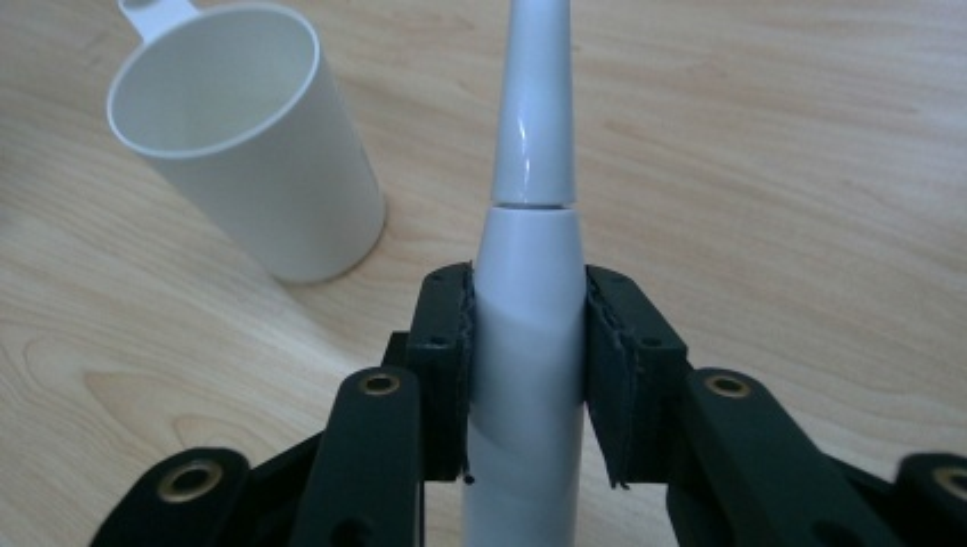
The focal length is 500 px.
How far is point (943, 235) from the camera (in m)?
0.214
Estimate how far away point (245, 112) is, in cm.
21.2
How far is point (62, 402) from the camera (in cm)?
22.4
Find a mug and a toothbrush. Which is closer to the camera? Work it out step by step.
Mug: pixel (226, 108), depth ~ 20.7 cm
Toothbrush: pixel (527, 270), depth ~ 8.7 cm
Compare the depths: 8.7 < 20.7
Closer: toothbrush
